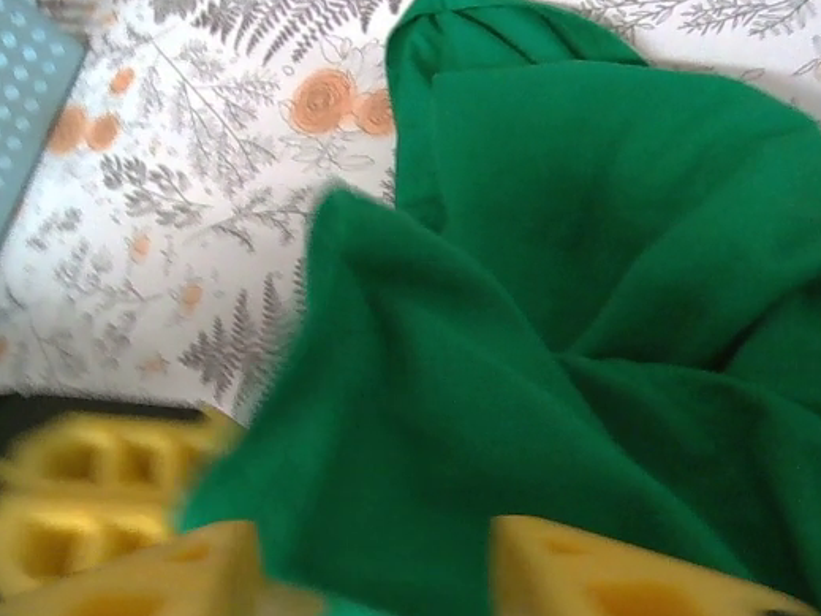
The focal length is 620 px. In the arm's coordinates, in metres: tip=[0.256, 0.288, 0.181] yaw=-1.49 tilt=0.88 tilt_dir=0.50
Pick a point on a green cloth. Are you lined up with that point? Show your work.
Green cloth: pixel (597, 328)
Spot straight below the gripper: (566, 535)
Gap right in the image ≈ 0.027 m
Gap up in the image ≈ 0.059 m
Image right, in the arm's axes = (cos(yaw), sin(yaw)) = (cos(-1.49), sin(-1.49)) = (0.081, -0.997)
Image up, in the arm's axes = (-sin(yaw), cos(yaw)) = (0.997, 0.081)
Move = gap right · image right + gap up · image up = 0.027 · (0.081, -0.997) + 0.059 · (0.997, 0.081) = (0.061, -0.022) m
Goal = tip + move = (0.256, 0.288) + (0.061, -0.022) = (0.317, 0.266) m
Distance to move = √(0.061² + (-0.022)²) = 0.065 m
Lined up (within 0.02 m)? 0.065 ≥ 0.02, so no
